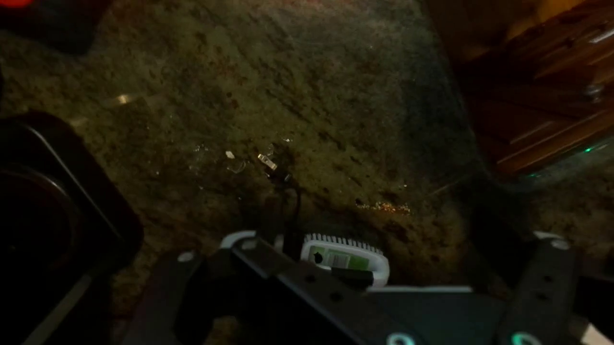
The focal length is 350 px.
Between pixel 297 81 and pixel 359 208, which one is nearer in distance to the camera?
pixel 297 81

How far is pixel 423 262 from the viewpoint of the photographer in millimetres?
455

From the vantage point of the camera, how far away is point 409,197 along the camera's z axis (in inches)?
16.78

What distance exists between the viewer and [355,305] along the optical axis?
8.1 cm

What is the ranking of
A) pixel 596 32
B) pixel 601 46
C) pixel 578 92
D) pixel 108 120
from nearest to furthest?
pixel 108 120 < pixel 578 92 < pixel 601 46 < pixel 596 32

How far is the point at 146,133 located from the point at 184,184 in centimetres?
7.1

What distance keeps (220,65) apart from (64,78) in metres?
0.169

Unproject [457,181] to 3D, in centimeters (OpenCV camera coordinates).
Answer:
(17.7, 0.9, 42.0)

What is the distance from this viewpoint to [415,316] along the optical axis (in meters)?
0.087

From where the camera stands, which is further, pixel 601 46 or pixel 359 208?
pixel 601 46

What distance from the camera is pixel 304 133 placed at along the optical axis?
0.400 metres

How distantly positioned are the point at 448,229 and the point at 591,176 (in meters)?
0.177

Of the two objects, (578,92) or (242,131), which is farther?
(578,92)

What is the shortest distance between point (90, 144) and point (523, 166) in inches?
21.15

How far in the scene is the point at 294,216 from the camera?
43.2 cm

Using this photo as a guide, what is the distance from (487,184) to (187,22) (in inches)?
15.07

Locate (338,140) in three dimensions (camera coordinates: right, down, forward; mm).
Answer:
(33, -38, 402)

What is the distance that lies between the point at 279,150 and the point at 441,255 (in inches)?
9.76

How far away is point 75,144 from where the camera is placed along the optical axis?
0.389 meters

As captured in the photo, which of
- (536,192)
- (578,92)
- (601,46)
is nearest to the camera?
(536,192)

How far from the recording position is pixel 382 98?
0.388 meters

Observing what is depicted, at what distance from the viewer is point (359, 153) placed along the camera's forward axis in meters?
0.408

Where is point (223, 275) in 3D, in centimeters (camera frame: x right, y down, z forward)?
(-2.7, 3.2, 11.1)
